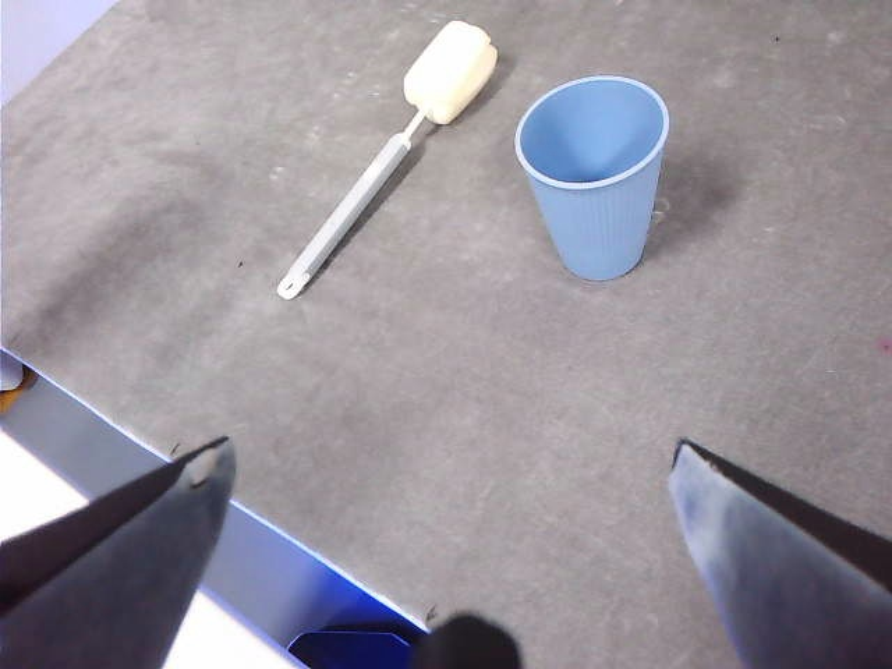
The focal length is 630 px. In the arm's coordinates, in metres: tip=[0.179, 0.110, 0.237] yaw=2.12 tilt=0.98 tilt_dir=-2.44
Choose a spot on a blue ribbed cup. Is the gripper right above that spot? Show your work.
Blue ribbed cup: pixel (590, 140)
Spot straight below the gripper: (549, 633)
Gap right in the picture: about 0.051 m
Gap up in the picture: about 0.265 m
Picture right, in the arm's axes = (cos(yaw), sin(yaw)) = (cos(2.12), sin(2.12)) = (-0.522, 0.853)
Picture up, in the arm's axes = (-sin(yaw), cos(yaw)) = (-0.853, -0.522)
Move = gap right * picture right + gap up * picture up = 0.051 * (-0.522, 0.853) + 0.265 * (-0.853, -0.522) = (-0.253, -0.095) m
New position = tip + move = (0.179, 0.110) + (-0.253, -0.095) = (-0.074, 0.015) m
Length of the move = sqrt((-0.253)^2 + (-0.095)^2) = 0.270 m
Lined up (within 0.02 m)? 0.270 >= 0.02, so no
